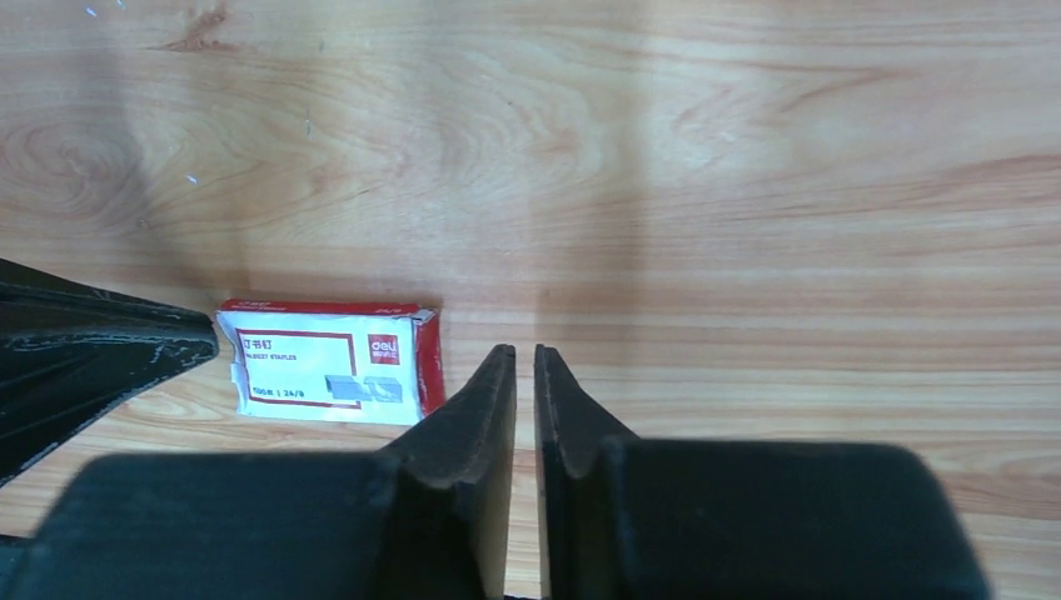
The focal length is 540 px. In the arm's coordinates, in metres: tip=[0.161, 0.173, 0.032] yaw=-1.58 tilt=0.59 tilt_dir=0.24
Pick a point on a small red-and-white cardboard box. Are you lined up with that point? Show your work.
Small red-and-white cardboard box: pixel (333, 361)
Going straight down, the gripper lands at: (519, 331)
Gap right in the picture ≈ -0.058 m
Gap up in the picture ≈ -0.010 m
Picture right, in the arm's axes = (cos(yaw), sin(yaw)) = (cos(-1.58), sin(-1.58)) = (-0.009, -1.000)
Picture up, in the arm's axes = (-sin(yaw), cos(yaw)) = (1.000, -0.009)
Move = gap right × picture right + gap up × picture up = -0.058 × (-0.009, -1.000) + (-0.010) × (1.000, -0.009) = (-0.009, 0.058) m
New position = tip + move = (0.161, 0.173) + (-0.009, 0.058) = (0.152, 0.231) m
Distance to move = √((-0.009)² + 0.058²) = 0.059 m
Lined up (within 0.02 m)? 0.059 ≥ 0.02, so no
